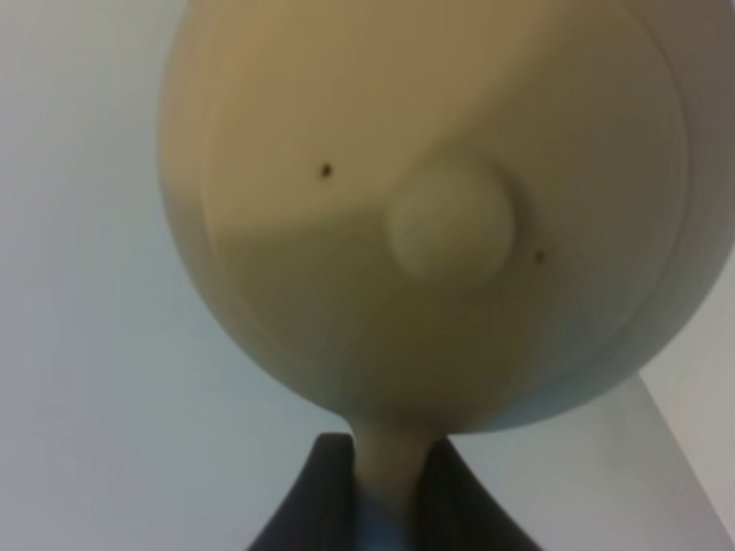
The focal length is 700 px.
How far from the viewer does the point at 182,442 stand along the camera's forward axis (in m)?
0.267

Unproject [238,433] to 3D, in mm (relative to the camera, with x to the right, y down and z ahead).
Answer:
(-50, 62, 270)

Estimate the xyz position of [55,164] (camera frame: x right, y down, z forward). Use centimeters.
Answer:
(-9.9, -3.4, 22.4)

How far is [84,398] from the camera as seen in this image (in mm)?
254

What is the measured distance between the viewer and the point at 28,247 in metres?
0.231

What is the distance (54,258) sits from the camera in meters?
0.234

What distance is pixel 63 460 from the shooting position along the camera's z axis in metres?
0.259

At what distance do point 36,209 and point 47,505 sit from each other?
113 mm

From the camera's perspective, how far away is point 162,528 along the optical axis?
0.273 metres

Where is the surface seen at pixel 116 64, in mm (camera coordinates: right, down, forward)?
(-78, -65, 220)

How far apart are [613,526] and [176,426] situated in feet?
0.687

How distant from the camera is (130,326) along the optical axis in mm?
249

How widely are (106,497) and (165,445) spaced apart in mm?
30

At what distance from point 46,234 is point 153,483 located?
0.339 ft

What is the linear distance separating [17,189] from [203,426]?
0.107m

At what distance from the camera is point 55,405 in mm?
252

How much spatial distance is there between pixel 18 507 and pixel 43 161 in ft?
0.426

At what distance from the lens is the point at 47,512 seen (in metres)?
0.262
